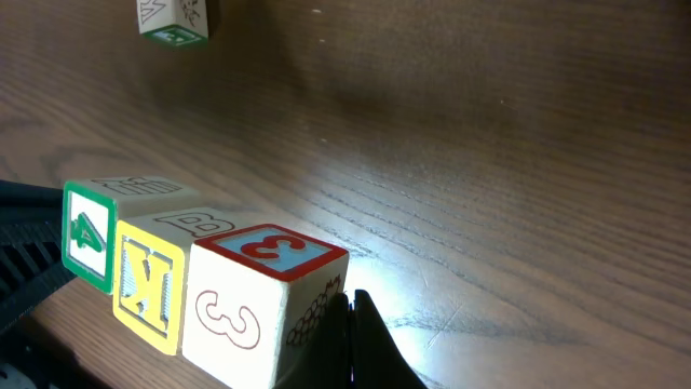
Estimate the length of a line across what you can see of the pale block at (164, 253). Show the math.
Physical size: about 3.9 cm
Opposite edges: (127, 325), (187, 210)
Apparent size = sqrt((187 - 127)^2 + (325 - 210)^2) = 130 px
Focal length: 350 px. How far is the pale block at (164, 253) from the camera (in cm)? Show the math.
Distance from the camera = focal length * physical size / apparent size = 350 * 3.9 / 130 = 10.5 cm
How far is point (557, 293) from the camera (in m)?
0.18
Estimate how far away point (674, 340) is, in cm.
16.0
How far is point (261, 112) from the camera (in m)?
0.23
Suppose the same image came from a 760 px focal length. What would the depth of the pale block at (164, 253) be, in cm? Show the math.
Distance from the camera = focal length * physical size / apparent size = 760 * 3.9 / 130 = 22.8 cm
